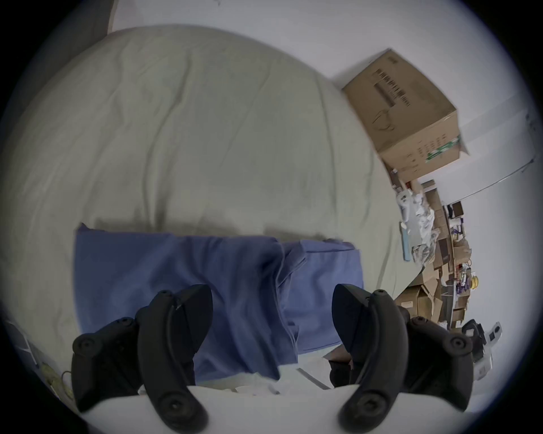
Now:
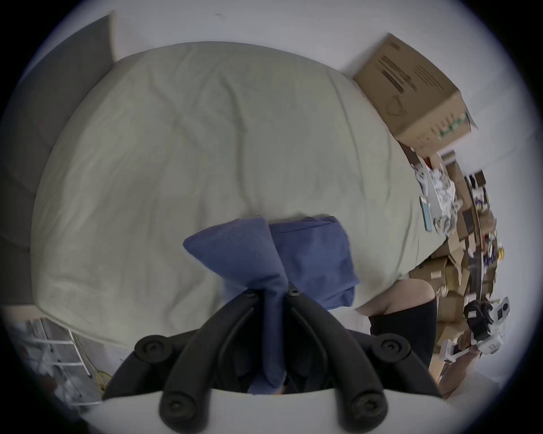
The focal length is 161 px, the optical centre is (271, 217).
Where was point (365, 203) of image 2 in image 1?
[337, 221]
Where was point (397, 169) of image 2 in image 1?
[378, 186]
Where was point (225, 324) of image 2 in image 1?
on the gripper
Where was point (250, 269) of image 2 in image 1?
moved
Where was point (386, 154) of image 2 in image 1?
[367, 167]
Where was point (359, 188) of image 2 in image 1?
[331, 199]
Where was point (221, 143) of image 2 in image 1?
[148, 113]
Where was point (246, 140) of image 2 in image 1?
[180, 113]
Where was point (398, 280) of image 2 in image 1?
hidden
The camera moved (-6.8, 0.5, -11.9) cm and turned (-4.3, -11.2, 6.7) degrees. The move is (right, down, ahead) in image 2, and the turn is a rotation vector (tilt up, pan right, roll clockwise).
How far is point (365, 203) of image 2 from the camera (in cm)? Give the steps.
Match in image 1: (337, 221)
Lens distortion: too large to triangulate
Estimated depth ~ 38.2 cm
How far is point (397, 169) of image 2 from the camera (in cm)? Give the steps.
Match in image 1: (378, 186)
Lens distortion: too large to triangulate
Estimated depth ~ 51.3 cm
